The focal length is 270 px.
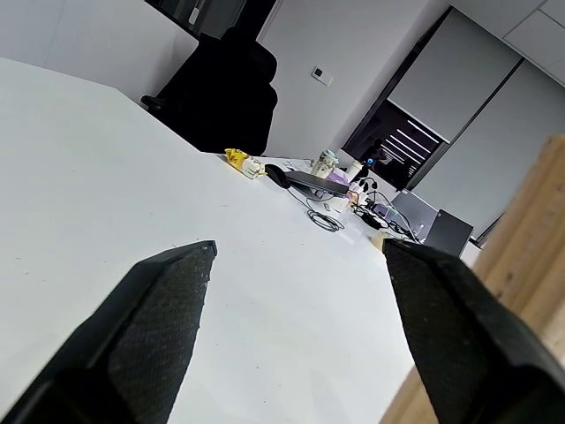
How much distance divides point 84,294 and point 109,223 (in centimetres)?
8.8

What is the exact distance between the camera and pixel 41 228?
205 millimetres

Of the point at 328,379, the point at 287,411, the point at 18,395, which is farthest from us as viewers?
the point at 328,379

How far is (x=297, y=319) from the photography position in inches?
11.88

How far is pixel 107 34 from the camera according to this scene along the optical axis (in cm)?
100.4

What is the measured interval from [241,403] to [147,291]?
0.522 feet

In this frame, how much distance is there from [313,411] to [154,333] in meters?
0.199

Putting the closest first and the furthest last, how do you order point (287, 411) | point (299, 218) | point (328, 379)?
point (287, 411), point (328, 379), point (299, 218)

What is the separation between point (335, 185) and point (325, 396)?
817 millimetres

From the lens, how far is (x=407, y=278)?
0.082 meters

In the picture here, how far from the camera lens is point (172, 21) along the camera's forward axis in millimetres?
1217

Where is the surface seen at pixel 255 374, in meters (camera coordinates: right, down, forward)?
(-0.028, 0.113, 0.208)

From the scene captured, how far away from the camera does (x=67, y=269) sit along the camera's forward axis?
0.191 meters

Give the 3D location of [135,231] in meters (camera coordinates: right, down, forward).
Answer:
(-0.153, 0.002, 0.262)

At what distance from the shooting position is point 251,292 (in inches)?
11.44

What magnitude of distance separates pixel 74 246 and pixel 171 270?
19.6 cm

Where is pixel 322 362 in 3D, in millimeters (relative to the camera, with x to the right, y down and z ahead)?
(31, 133, 269)

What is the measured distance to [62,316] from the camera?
0.539 ft

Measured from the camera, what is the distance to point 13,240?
0.603 feet

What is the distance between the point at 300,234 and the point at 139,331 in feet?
1.615

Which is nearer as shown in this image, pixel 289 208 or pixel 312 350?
pixel 312 350

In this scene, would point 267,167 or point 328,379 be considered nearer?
point 328,379

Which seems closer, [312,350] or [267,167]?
[312,350]
